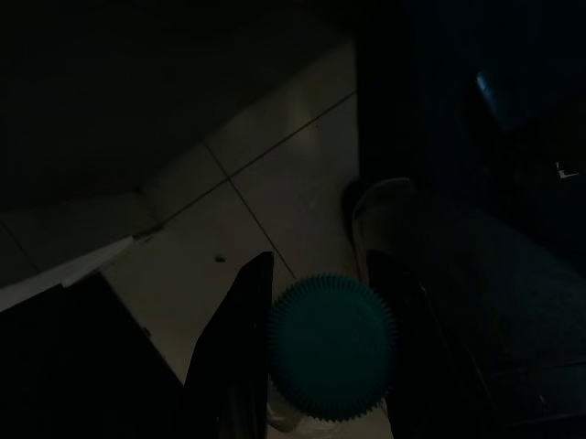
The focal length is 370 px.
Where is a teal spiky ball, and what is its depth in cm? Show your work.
Position in the image: (332, 334)
Edges: (321, 418), (338, 277)
Span in the image = sqrt((338 - 321)**2 + (418 - 277)**2) = 142 px
Actual span ~ 2.8 cm
Distance = focal length * actual span / span in the image = 370 * 2.8 / 142 = 7.3 cm
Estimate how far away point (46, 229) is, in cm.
43.1
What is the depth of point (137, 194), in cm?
65.1
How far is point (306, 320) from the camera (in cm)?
7.3
